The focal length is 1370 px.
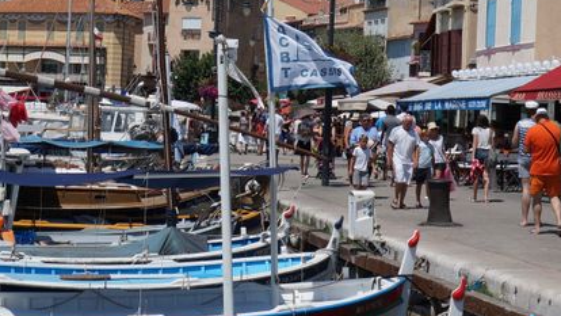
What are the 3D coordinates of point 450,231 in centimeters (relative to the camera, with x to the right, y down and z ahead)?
(269, 115, 2189)

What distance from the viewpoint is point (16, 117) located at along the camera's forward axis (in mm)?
31115

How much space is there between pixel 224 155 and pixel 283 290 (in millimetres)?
3070

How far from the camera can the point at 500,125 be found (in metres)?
44.8

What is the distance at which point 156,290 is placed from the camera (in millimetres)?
16667

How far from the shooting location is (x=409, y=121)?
2621 cm

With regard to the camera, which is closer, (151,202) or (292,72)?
(292,72)

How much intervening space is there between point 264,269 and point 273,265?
2.28 m

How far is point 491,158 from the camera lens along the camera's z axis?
106 ft

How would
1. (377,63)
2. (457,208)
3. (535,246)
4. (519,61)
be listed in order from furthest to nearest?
(377,63) > (519,61) > (457,208) > (535,246)

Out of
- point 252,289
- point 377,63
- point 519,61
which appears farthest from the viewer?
point 377,63

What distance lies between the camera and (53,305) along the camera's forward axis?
644 inches

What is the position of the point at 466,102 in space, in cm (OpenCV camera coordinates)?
(468, -140, 3457)

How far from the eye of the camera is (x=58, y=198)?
95.0ft

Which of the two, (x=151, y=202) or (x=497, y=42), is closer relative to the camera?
(x=151, y=202)

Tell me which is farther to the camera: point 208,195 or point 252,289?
point 208,195

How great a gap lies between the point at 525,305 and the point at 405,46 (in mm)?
60743

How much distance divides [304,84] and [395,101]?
24.3m

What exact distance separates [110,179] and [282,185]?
13.4 m

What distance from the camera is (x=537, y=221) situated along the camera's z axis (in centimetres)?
2132

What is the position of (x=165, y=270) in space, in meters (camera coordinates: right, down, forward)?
(-1.58, 1.54, 19.01)

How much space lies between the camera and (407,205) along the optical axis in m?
28.3

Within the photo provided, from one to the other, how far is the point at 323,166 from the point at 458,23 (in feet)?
67.9
